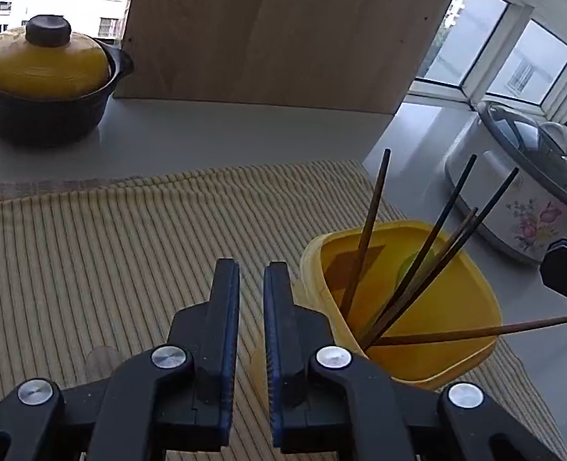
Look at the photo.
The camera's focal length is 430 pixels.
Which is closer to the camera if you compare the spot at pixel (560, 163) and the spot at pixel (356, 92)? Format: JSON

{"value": "spot at pixel (560, 163)"}

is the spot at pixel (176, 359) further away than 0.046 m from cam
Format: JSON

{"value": true}

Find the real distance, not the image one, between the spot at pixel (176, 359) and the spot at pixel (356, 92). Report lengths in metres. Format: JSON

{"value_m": 0.714}

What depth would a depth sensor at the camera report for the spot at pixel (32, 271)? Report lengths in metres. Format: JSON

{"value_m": 0.306}

